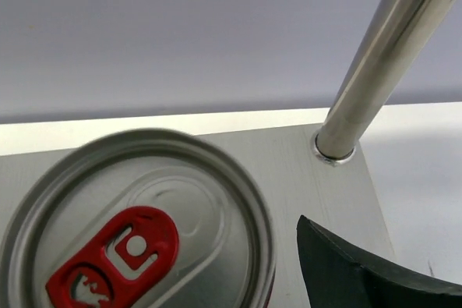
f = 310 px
Prompt: What's the approach distance from the fingertips to the round metal post? Write numbers in words.
Response: four centimetres

Prompt: Estimate the left/right move needed to align the gripper with the round metal post. Write numbers in words.
Response: seven centimetres to the right

